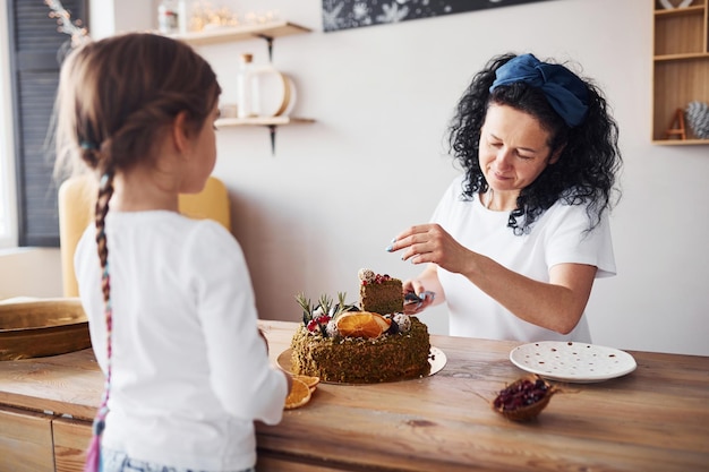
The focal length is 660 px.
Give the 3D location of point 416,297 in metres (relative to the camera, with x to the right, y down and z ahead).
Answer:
(0.17, 0.17, 1.85)

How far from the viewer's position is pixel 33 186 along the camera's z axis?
11.8ft

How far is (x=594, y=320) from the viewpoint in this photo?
3.03m

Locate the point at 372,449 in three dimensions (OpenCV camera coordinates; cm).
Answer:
(3, 35, 110)

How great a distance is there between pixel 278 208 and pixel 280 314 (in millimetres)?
603

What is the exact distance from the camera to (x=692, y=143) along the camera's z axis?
2.66m

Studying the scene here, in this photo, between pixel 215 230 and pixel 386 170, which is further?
pixel 386 170

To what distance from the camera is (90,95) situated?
952 mm

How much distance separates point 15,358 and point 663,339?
2.55 meters

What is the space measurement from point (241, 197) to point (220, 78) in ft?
2.31

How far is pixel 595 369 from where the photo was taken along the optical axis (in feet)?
4.70

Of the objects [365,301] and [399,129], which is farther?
[399,129]

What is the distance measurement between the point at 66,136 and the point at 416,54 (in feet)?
8.14

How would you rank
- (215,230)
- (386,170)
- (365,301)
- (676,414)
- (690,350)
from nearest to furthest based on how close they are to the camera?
(215,230) < (676,414) < (365,301) < (690,350) < (386,170)

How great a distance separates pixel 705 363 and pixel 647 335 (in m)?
1.51

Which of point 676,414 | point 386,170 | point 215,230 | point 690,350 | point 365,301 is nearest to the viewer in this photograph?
point 215,230

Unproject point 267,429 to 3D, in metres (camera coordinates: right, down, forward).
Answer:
(-0.15, 0.34, 1.17)

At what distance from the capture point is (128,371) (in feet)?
3.35

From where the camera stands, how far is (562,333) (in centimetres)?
171

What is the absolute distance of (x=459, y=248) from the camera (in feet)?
5.31

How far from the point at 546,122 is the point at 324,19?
1981mm

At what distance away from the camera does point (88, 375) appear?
152 centimetres

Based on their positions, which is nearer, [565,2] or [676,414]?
[676,414]
